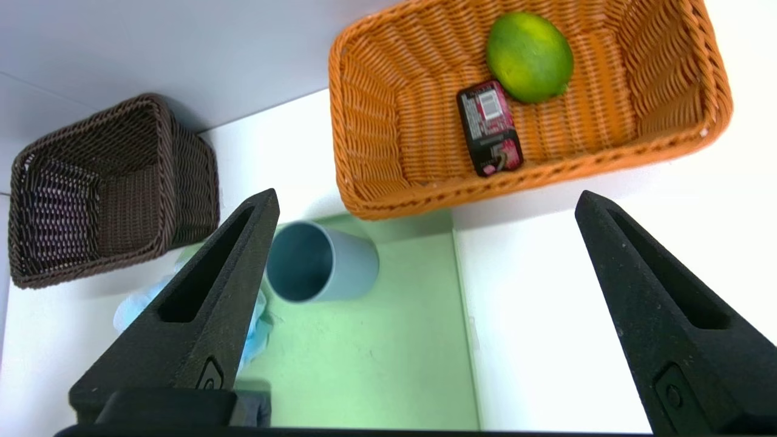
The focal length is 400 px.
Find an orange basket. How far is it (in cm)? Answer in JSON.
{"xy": [413, 115], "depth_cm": 42.6}
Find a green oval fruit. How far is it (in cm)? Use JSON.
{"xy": [530, 56], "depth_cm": 32.7}
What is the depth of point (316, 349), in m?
0.436
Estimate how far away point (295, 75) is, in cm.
46.0
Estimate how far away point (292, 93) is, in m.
0.496
